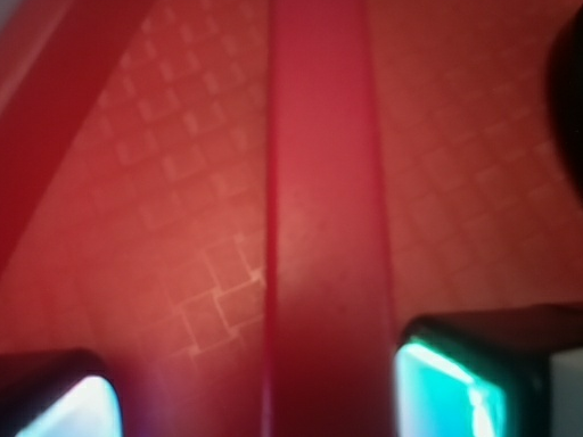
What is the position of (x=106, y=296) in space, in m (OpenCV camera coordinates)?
(-0.039, 0.016, 0.074)

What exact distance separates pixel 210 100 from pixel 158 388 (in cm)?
6.5

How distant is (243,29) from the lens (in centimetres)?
9.7

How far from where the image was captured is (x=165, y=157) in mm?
85

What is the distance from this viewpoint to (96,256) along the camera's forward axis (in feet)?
0.252

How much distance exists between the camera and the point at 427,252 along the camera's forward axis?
0.081 meters

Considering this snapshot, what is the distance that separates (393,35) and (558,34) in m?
0.046

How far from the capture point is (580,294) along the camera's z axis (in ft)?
0.263

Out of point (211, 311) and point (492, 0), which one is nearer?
point (211, 311)

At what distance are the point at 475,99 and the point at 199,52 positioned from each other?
69 millimetres

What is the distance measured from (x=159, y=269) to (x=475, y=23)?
0.336ft

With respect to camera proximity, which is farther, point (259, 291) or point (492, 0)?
point (492, 0)

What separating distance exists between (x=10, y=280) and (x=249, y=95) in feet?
0.224

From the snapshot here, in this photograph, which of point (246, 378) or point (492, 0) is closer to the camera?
point (246, 378)

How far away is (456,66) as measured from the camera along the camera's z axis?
97mm

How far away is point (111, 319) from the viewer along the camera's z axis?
0.073m

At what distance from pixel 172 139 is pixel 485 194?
0.237ft

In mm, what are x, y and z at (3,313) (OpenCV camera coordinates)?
(-61, 20, 71)

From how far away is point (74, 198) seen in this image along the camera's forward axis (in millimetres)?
80

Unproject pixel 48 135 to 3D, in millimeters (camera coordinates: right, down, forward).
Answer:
(-53, -18, 77)

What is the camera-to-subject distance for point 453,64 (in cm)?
9.7
